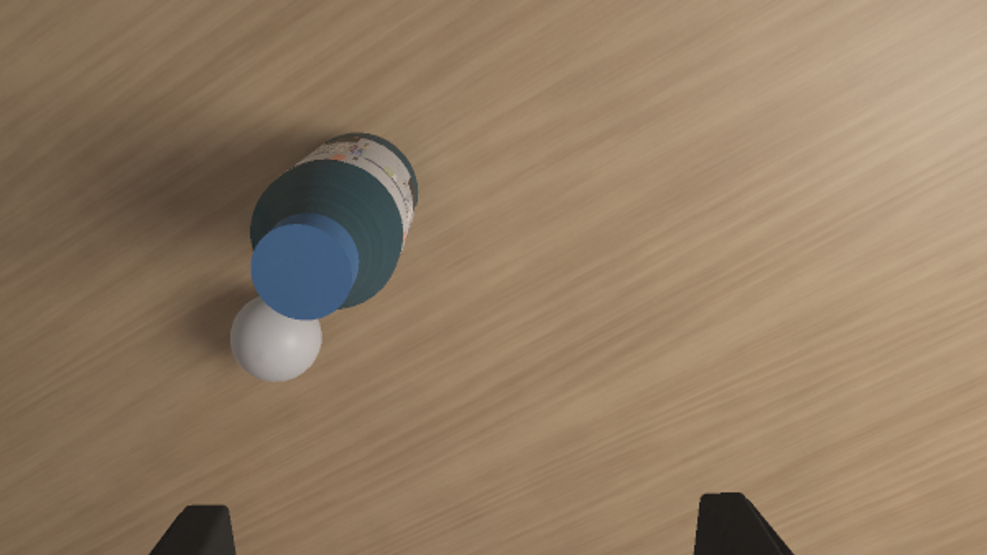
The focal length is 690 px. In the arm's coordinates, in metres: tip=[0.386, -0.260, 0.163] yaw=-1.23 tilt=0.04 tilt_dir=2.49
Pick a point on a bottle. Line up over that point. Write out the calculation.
Bottle: at (333, 226)
Where the gripper would land: (473, 200)
Error right in the picture: about -0.041 m
Error up in the picture: about 0.018 m, ignoring height (the point only appears below the landing spot because of the viewpoint)
Picture right, in the arm's axes = (cos(yaw), sin(yaw)) = (cos(-1.23), sin(-1.23)) = (0.334, -0.942)
Picture up, in the arm's axes = (-sin(yaw), cos(yaw)) = (0.942, 0.334)
Move = error right * picture right + error up * picture up = -0.041 * (0.334, -0.942) + 0.018 * (0.942, 0.334) = (0.003, 0.045) m
New position = tip + move = (0.386, -0.260) + (0.003, 0.045) = (0.389, -0.215) m
Length of the move = sqrt(0.003^2 + 0.045^2) = 0.045 m
Lined up already (within 0.02 m)? 0.045 >= 0.02, so no
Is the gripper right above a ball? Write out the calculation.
Ball: at (273, 343)
Where the gripper would land: (473, 200)
Error right in the picture: about -0.085 m
Error up in the picture: about -0.051 m
Picture right, in the arm's axes = (cos(yaw), sin(yaw)) = (cos(-1.23), sin(-1.23)) = (0.334, -0.942)
Picture up, in the arm's axes = (-sin(yaw), cos(yaw)) = (0.942, 0.334)
Move = error right * picture right + error up * picture up = -0.085 * (0.334, -0.942) + (-0.051) * (0.942, 0.334) = (-0.076, 0.063) m
New position = tip + move = (0.386, -0.260) + (-0.076, 0.063) = (0.310, -0.197) m
Length of the move = sqrt((-0.076)^2 + 0.063^2) = 0.099 m
Lined up (within 0.02 m)? 0.099 >= 0.02, so no
